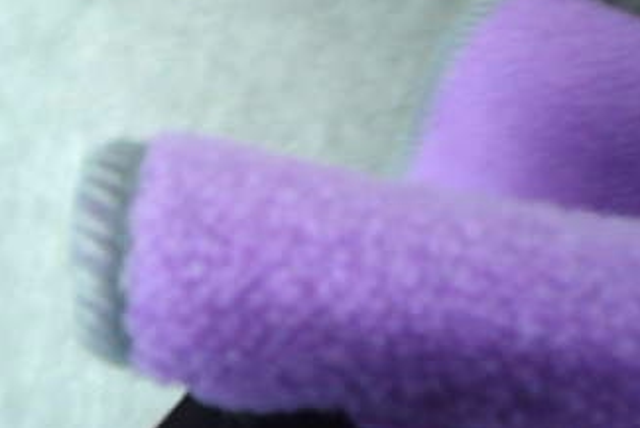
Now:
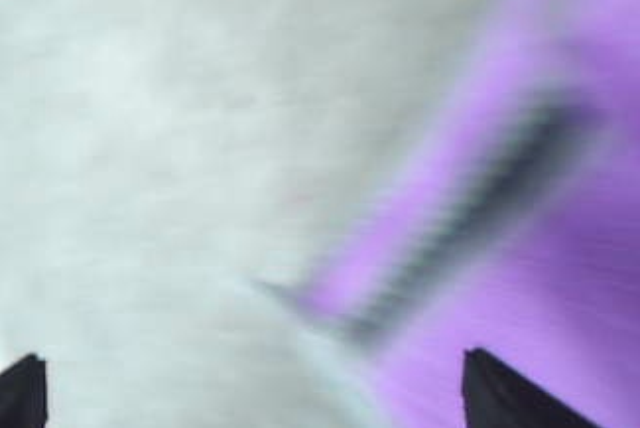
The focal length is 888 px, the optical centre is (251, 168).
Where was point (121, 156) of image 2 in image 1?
hidden
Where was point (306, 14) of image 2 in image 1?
[253, 113]
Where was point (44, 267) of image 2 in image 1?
[19, 382]
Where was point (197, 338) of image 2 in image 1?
out of view
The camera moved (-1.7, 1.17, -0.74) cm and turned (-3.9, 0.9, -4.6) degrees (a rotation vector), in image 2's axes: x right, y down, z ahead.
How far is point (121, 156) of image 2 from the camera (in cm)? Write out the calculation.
Same point in image 1: hidden, so can't triangulate
Depth by eye ≈ 31.2 cm
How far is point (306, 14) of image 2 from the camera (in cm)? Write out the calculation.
Same point in image 1: (253, 113)
Lens distortion: small
Without the rotation = (253, 113) rotated by (3.9, -0.9, 4.6) degrees = (246, 52)
Parallax in x = 246 - 306 = -60 px
Pixels from centre = 246 - 251 = -5 px
Depth = (focal length * move right - pixels from centre * move ahead) / parallax = (888 * (-1.7) - (-5) * (-0.74)) / (-60) = (-1509.6 - 3.7) / (-60) = -1513.3 / (-60) = 25.2 cm
